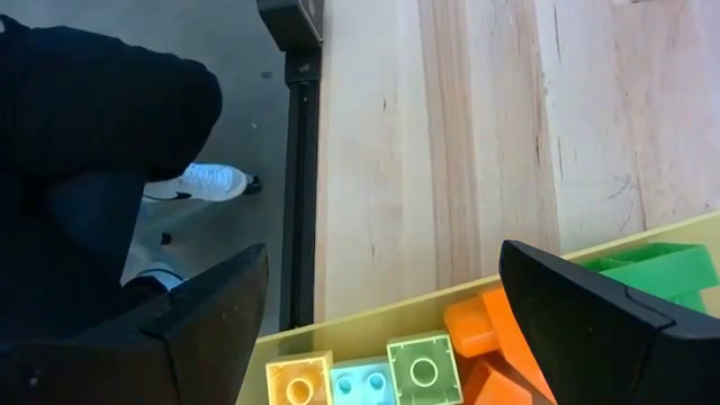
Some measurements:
- Distance of the spot at (674, 321) relative to the spot at (452, 128) in centimetres? A rough figure will do.
- ~18cm
- The spot at (241, 222) or the spot at (127, 178), farther from camera?
- The spot at (241, 222)
- Which of the two, the spot at (452, 128) or the spot at (674, 321), is further from the camera?
- The spot at (452, 128)
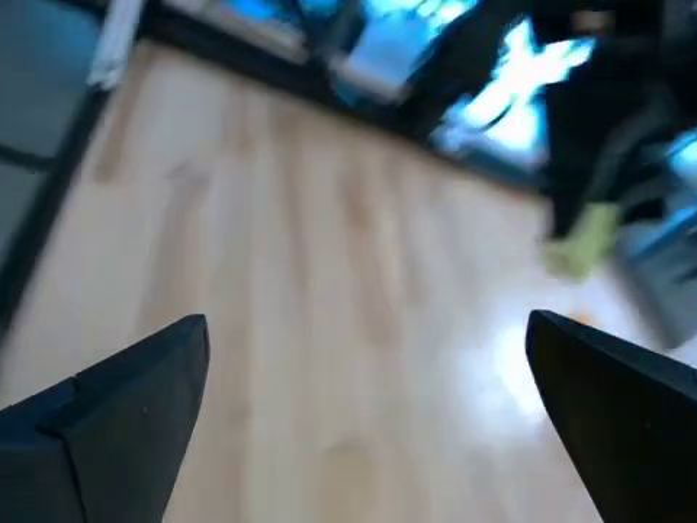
- Distance of the spot at (456, 307) relative to the spot at (285, 359) in centimetres? A rough figure will do.
- ~21cm
- The spot at (282, 371) or the spot at (588, 138), farther from camera?
- The spot at (282, 371)
- Which of the two, the spot at (456, 307) or the spot at (167, 301), is further from the camera?
- The spot at (456, 307)
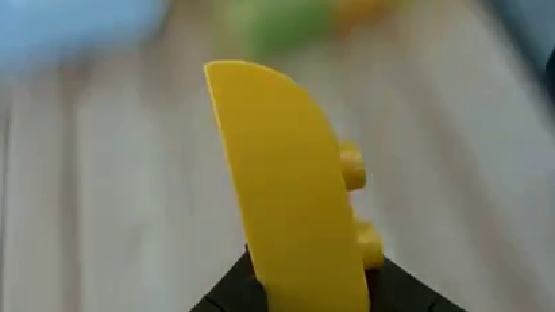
- Distance of the spot at (169, 151) relative to the spot at (143, 96) in centimetres? A rough figure will do.
- ~5cm
- The spot at (528, 253) or the spot at (330, 272), farther from camera?
- The spot at (528, 253)
- Which of the two, the spot at (293, 281) or the spot at (143, 96), is further from the camera?
- The spot at (143, 96)
